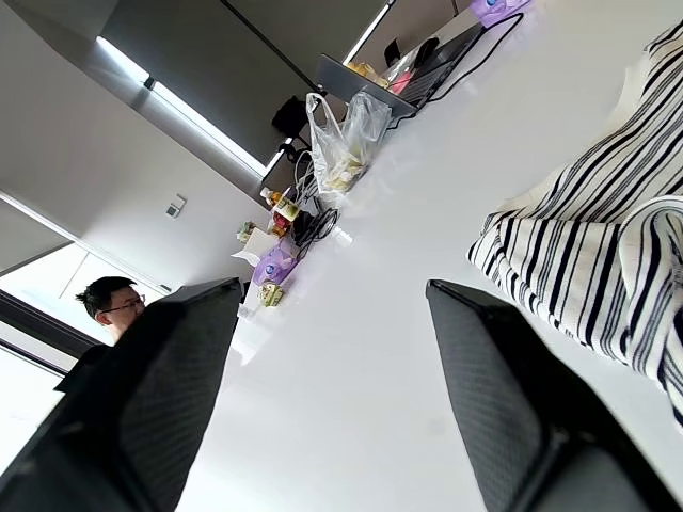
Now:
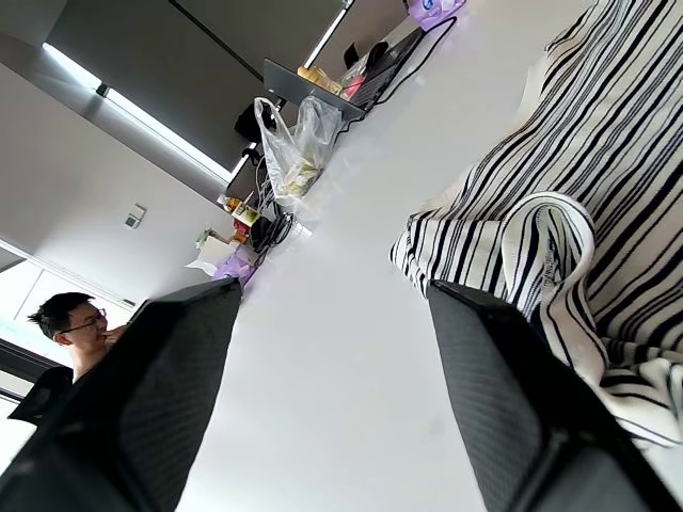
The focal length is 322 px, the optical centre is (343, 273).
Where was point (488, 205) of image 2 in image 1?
[585, 206]
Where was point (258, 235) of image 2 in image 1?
[301, 229]
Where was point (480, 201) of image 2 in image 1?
[575, 202]
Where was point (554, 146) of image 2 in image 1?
[662, 149]
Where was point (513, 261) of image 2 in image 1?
[634, 265]
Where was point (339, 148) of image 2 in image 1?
[386, 146]
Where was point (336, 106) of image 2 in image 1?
[387, 102]
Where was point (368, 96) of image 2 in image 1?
[420, 93]
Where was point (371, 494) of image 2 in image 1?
[460, 489]
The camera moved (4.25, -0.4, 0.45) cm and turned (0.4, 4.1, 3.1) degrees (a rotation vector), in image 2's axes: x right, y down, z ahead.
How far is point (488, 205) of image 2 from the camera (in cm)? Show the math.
In image 1: (585, 206)
Lens distortion: small
With the camera's turn undone = (585, 206) rotated by (-0.4, -4.1, -3.1) degrees = (547, 200)
Shift in x = 547 − 488 = 59 px
Pixels from centre = 547 − 343 = 204 px
Depth = (focal length × move right − pixels from centre × move ahead) ÷ shift = (322 × 4.25 − 204 × 0.45) ÷ 59 = (1368.5 − 91.8) ÷ 59 = 1276.7 ÷ 59 = 21.6 cm
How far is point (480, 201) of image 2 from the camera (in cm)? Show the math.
In image 1: (575, 202)
Lens distortion: small
With the camera's turn undone = (575, 202) rotated by (-0.4, -4.1, -3.1) degrees = (538, 196)
Shift in x = 538 − 480 = 58 px
Pixels from centre = 538 − 343 = 195 px
Depth = (focal length × move right − pixels from centre × move ahead) ÷ shift = (322 × 4.25 − 195 × 0.45) ÷ 58 = (1368.5 − 87.75) ÷ 58 = 1280.75 ÷ 58 = 22.1 cm
